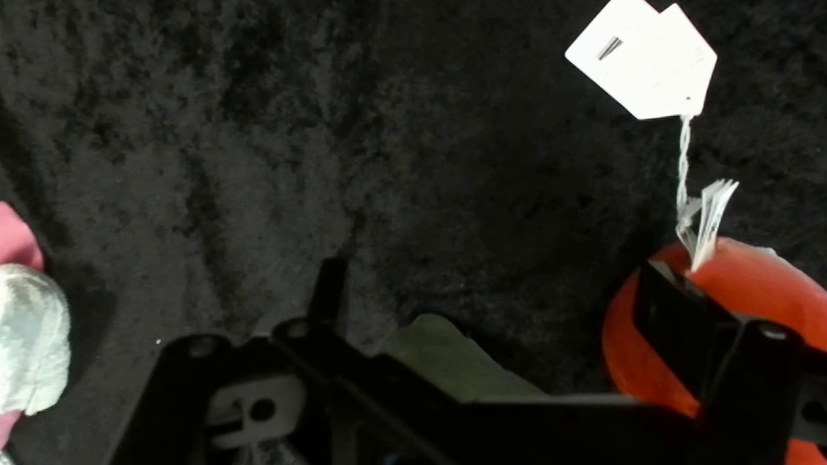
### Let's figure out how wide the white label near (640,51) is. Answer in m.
Around 0.053 m across.

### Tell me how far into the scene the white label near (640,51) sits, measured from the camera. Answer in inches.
8.3 in or so.

